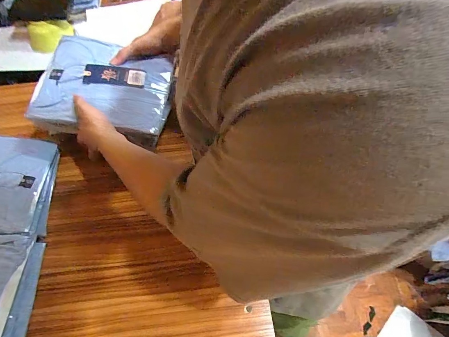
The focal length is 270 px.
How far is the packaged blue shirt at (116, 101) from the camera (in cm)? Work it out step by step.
Edge pixels: (40, 77), (171, 109)
Real span ≈ 27.4 cm
Span in the image = √((171 − 40)² + (109 − 77)²) = 135 px
Depth = focal length × real span / span in the image = 270 × 27.4 / 135 = 54.8 cm
